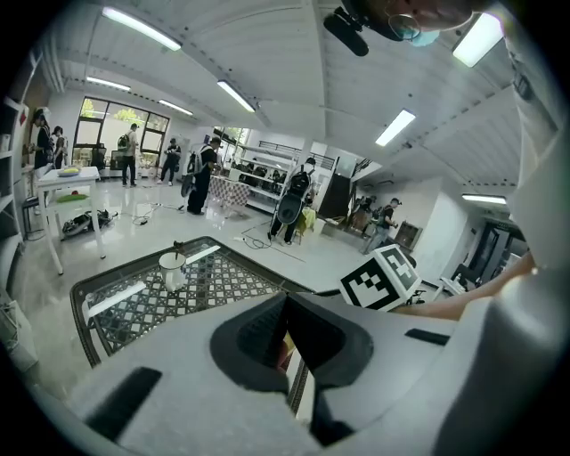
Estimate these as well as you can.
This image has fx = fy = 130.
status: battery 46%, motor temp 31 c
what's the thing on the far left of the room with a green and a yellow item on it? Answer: a white table
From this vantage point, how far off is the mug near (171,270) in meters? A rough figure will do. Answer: 0.3 metres
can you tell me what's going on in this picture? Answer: it's a wide fisheye view from a gripper in a bright white workshop-like room, with a mug on a patterned glass-topped table in front and several people standing around in the background.
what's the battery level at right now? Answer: 46%
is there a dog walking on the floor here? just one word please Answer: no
